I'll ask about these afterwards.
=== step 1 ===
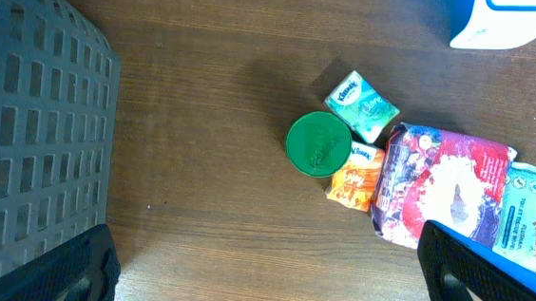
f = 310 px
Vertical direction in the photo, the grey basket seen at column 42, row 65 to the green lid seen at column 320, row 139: down.
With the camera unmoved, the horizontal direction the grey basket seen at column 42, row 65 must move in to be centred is right.
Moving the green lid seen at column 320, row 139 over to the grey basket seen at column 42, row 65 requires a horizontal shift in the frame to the left.
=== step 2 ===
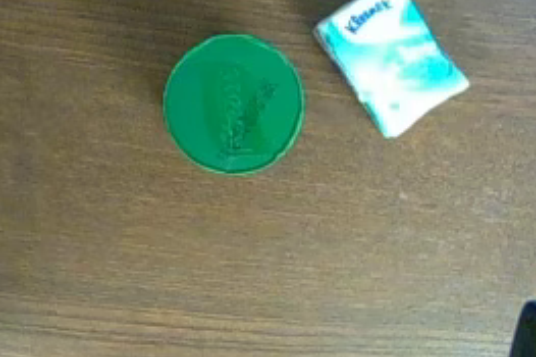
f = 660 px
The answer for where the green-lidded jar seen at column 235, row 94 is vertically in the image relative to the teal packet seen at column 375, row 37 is down.
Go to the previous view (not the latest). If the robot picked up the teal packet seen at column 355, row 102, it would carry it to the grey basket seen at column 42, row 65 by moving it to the left in the frame.
